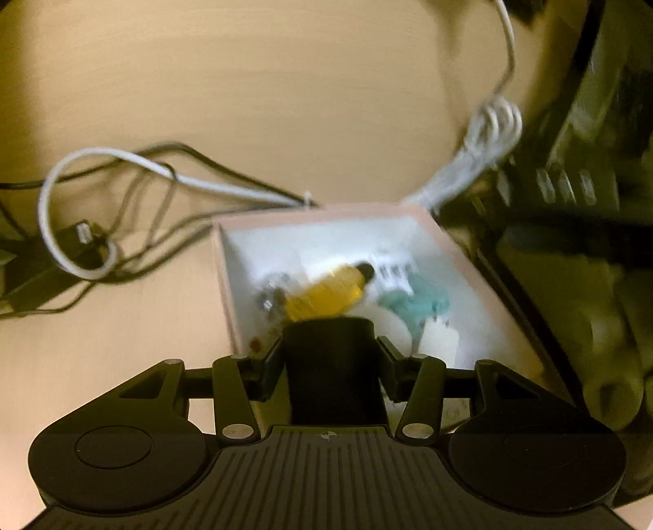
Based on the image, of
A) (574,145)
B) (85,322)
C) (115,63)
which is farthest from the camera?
(574,145)

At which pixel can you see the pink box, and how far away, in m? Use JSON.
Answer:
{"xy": [468, 277], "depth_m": 0.240}

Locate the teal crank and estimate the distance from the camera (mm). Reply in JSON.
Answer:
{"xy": [412, 304], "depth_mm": 247}

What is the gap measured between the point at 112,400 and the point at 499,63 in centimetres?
39.2

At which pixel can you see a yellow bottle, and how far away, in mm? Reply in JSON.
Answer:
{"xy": [326, 292], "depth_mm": 212}

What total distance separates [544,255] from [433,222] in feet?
0.41

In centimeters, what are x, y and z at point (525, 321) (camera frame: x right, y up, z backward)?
(21.0, -5.5, -27.1)

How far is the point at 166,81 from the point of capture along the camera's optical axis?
0.601ft

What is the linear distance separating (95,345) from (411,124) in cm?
35.2

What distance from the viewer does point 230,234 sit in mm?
225

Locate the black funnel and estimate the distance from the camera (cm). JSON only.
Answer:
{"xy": [333, 362], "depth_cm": 11.2}

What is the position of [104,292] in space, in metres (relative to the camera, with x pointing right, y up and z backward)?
(-0.200, -0.020, -0.222)

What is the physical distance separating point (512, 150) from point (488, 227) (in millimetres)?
101

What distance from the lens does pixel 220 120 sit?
0.23m

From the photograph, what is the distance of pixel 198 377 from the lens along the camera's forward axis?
0.284ft

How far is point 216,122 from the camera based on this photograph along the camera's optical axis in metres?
0.23

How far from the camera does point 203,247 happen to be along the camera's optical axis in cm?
28.3

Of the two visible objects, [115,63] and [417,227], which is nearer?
[115,63]

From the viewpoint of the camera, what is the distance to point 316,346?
11.6cm

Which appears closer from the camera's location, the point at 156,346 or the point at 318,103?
the point at 156,346

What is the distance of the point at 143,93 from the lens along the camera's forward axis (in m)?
0.18
